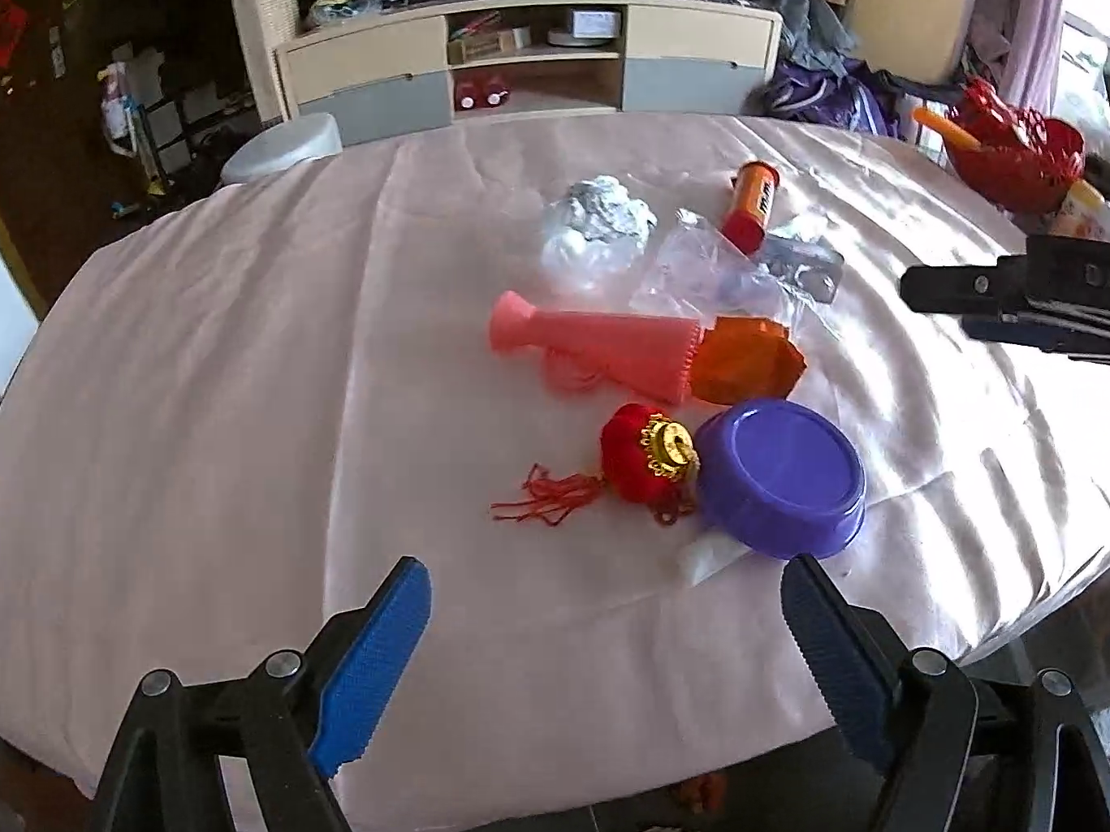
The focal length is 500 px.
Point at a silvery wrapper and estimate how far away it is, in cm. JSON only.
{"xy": [803, 266], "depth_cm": 25.6}
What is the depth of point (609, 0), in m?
1.010
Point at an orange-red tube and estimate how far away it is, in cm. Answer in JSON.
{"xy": [755, 204], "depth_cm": 28.4}
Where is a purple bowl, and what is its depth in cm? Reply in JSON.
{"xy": [779, 477], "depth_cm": 16.9}
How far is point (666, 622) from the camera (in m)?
0.159
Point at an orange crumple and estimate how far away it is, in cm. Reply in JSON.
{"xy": [742, 359], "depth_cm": 19.1}
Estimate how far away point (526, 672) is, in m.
0.146
